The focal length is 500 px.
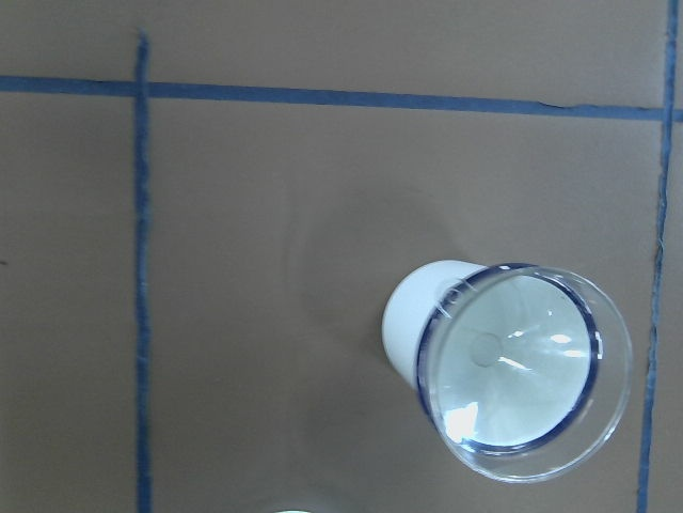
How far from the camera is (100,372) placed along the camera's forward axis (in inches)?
13.09

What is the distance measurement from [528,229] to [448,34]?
156 mm

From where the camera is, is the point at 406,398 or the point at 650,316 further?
the point at 650,316

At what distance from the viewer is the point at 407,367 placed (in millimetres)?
318

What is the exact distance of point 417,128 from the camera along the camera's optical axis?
360 mm

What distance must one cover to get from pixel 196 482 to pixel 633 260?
0.38m

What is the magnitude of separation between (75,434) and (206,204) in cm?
17.8

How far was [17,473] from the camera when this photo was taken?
0.33 meters

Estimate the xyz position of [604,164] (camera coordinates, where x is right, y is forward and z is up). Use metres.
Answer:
(0.207, 0.391, 0.075)

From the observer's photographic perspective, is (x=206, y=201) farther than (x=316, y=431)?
No

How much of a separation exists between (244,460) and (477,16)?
36.3 centimetres

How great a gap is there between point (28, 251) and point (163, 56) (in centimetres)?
15.4

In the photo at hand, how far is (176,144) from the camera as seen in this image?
1.084 ft

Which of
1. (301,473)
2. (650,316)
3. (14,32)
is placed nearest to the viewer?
(14,32)

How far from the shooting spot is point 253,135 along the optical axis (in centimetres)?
33.9

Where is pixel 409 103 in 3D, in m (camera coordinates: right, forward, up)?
(0.048, 0.358, 0.112)

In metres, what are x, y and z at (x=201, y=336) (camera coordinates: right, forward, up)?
(-0.097, 0.343, -0.053)

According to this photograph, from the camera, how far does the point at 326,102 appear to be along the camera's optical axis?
1.137 feet

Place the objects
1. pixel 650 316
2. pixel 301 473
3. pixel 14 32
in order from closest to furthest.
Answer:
pixel 14 32 → pixel 301 473 → pixel 650 316

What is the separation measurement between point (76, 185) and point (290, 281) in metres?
0.15

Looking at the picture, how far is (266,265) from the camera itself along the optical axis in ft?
1.14

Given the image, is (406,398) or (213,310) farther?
(406,398)

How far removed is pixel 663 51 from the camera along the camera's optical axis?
393mm
